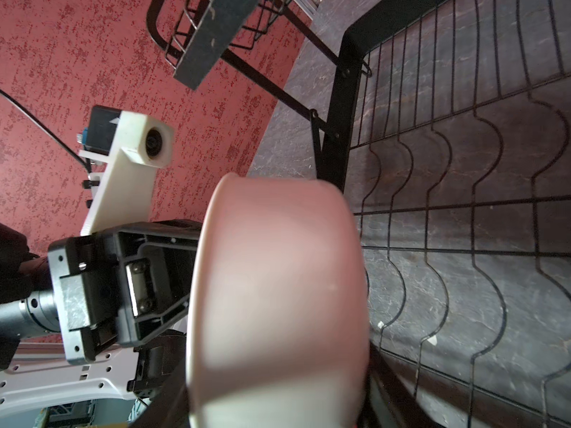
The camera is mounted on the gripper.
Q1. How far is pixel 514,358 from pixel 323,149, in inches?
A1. 9.4in.

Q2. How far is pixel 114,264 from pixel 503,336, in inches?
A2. 10.9in.

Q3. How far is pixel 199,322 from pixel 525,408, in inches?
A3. 9.2in.

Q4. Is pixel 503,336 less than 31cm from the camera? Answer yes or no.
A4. Yes.

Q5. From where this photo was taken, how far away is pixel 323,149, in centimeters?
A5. 29.6cm.

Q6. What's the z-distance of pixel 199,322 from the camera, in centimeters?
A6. 6.8cm.

